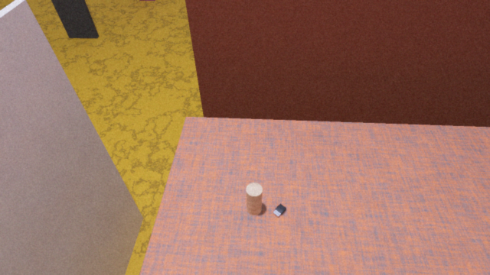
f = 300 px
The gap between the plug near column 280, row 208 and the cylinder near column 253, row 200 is 0.026 m.
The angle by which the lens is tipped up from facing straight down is 43 deg.
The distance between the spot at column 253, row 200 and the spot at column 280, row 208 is 0.078 m.
